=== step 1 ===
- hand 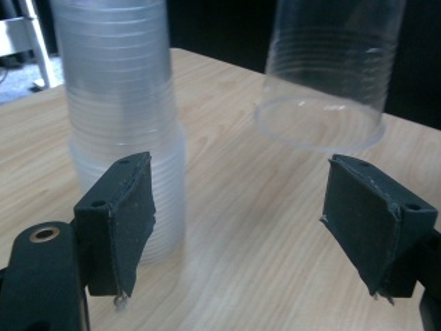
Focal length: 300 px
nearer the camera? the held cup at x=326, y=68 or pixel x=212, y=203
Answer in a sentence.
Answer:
Between the held cup at x=326, y=68 and pixel x=212, y=203, the one closer to the camera is the held cup at x=326, y=68.
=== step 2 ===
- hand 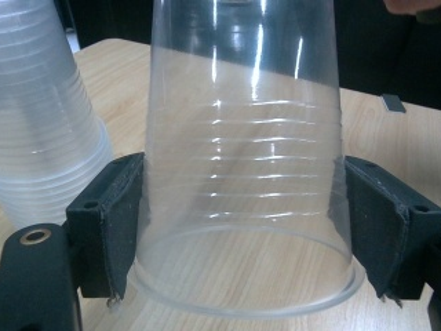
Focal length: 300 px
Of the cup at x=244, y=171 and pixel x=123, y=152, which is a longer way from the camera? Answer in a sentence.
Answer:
Between the cup at x=244, y=171 and pixel x=123, y=152, the more distant from the lens is pixel x=123, y=152.
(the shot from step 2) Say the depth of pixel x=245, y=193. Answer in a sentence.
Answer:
Pixel x=245, y=193 has a depth from the camera of 8.7 centimetres.
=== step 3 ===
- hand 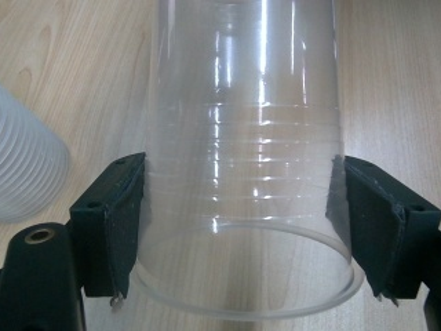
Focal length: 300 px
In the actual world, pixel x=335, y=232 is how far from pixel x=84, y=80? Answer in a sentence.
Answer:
Going straight from pixel x=335, y=232 to pixel x=84, y=80 covers 23.5 centimetres.
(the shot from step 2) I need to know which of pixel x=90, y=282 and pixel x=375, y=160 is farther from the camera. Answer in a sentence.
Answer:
Ranking pixel x=90, y=282 and pixel x=375, y=160 by depth, the farther comes out as pixel x=375, y=160.
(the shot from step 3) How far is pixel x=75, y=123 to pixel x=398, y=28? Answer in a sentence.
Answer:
In the real scene, pixel x=75, y=123 and pixel x=398, y=28 are separated by 26.9 centimetres, point to point.
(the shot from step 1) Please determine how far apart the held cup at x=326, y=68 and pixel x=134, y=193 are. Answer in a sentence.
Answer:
The actual distance between the held cup at x=326, y=68 and pixel x=134, y=193 is close to 10.0 centimetres.
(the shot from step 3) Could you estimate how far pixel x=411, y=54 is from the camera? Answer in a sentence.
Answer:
The depth of pixel x=411, y=54 is 23.4 centimetres.
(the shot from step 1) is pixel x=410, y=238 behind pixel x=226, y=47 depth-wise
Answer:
No
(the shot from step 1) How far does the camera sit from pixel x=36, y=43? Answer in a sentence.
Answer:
Pixel x=36, y=43 appears at a camera distance of 148.7 centimetres.
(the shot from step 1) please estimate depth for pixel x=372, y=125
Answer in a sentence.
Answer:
Pixel x=372, y=125 lies at roughly 15.2 centimetres from the camera.
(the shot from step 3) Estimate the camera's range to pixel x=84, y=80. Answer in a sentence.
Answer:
The camera sees pixel x=84, y=80 at a depth of 24.2 centimetres.
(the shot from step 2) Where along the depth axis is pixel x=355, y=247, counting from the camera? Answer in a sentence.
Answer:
In camera coordinates, pixel x=355, y=247 has a depth of 9.4 centimetres.
